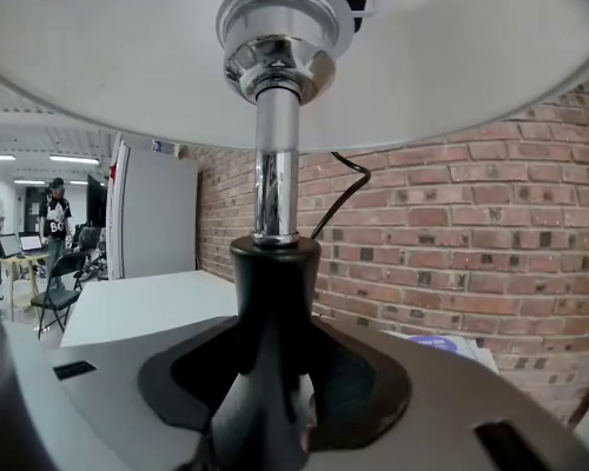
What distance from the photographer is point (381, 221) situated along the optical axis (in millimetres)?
515

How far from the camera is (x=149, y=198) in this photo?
0.868 metres

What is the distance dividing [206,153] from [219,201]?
0.480m

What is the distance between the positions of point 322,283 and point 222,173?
90.0cm

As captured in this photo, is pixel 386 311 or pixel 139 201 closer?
pixel 386 311

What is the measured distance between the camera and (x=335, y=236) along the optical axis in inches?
23.85

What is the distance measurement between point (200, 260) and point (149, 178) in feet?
2.260

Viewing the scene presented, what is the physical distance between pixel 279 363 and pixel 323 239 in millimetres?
569

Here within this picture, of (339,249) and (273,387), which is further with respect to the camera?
(339,249)

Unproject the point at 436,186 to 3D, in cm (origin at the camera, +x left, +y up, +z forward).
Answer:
(-39.4, 12.9, 41.8)

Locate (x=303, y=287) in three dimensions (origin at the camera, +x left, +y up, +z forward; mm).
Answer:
(-4, -21, 69)

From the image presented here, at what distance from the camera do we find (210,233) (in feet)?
3.713

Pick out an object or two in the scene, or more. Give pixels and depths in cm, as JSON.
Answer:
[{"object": "table lamp", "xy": [276, 193], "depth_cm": 6.3}, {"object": "white table", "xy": [144, 305], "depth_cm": 43.7}]

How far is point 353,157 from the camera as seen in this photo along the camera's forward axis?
553 millimetres

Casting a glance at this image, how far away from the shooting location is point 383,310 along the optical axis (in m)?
0.510

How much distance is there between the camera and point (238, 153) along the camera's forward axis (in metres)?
0.942

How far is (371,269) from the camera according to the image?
0.534 metres

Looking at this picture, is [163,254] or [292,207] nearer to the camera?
[292,207]
